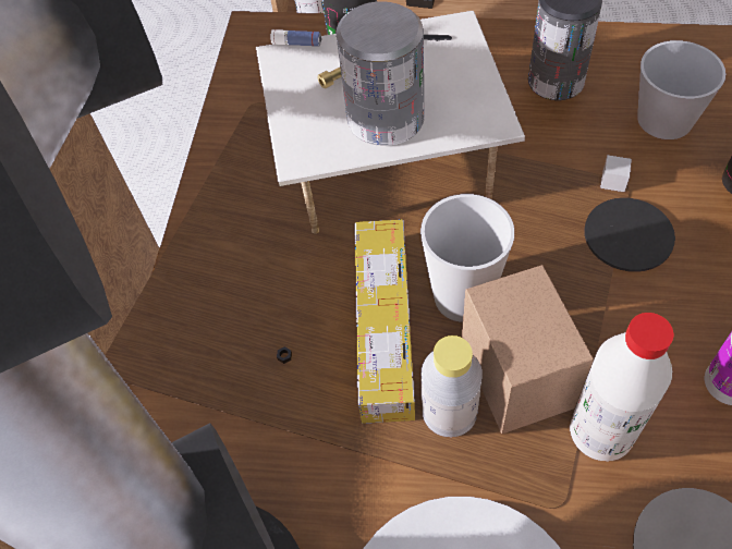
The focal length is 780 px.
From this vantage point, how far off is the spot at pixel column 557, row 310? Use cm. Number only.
63.1
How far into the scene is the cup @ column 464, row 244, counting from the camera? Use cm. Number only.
73.7
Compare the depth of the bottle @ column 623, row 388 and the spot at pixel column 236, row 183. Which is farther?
spot at pixel column 236, row 183
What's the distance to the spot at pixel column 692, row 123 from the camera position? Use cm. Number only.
83.3
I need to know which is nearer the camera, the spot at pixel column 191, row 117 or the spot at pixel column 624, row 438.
spot at pixel column 624, row 438
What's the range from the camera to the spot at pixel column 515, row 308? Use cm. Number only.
63.5
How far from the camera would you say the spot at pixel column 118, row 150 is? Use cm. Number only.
193.5
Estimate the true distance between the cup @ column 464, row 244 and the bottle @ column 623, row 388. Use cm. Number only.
23.3
